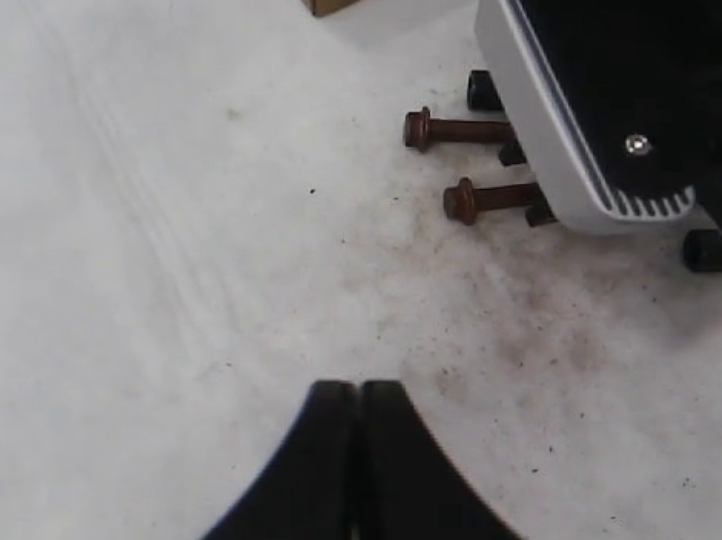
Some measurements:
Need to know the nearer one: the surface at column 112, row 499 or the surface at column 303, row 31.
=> surface at column 112, row 499
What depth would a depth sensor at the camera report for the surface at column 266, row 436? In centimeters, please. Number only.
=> 29.0
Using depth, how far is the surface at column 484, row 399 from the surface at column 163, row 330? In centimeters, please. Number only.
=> 12.9
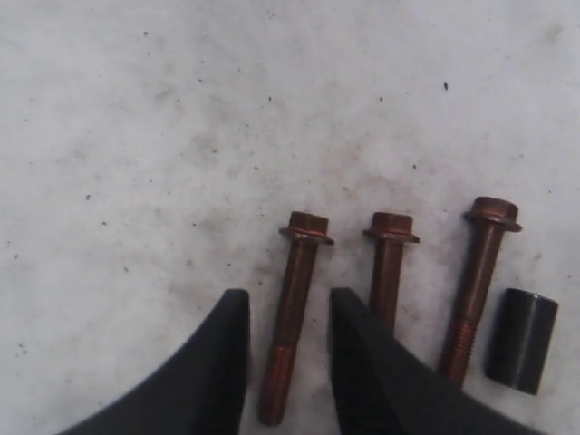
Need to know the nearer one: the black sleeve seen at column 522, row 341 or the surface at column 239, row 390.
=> surface at column 239, row 390
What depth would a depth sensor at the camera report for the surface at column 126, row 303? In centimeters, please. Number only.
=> 15.9
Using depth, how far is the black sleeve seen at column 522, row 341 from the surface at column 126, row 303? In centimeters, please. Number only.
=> 14.1
